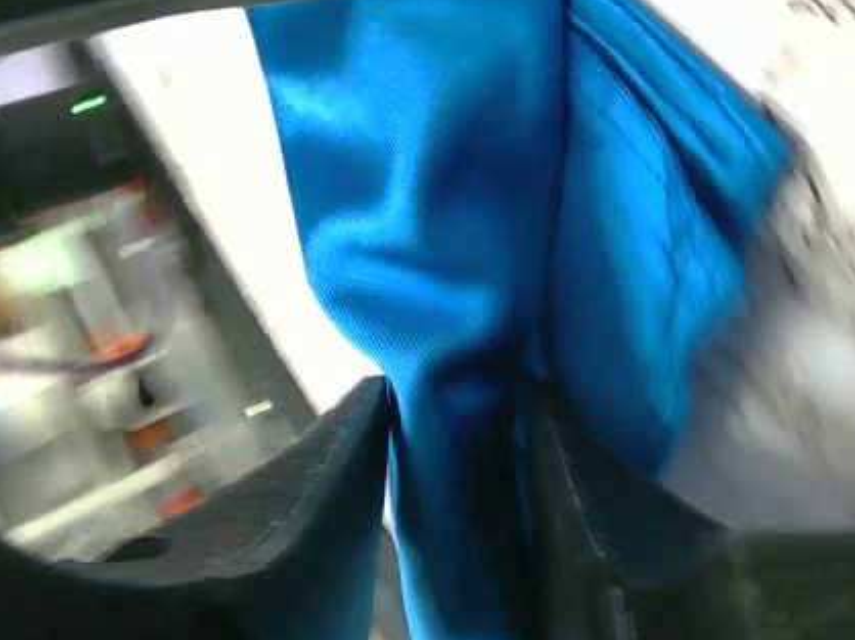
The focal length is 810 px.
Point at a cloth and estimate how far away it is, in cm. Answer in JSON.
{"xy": [530, 180], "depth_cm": 11.9}
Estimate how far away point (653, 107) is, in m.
0.104
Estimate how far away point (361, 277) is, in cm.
12.5
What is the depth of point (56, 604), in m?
0.039
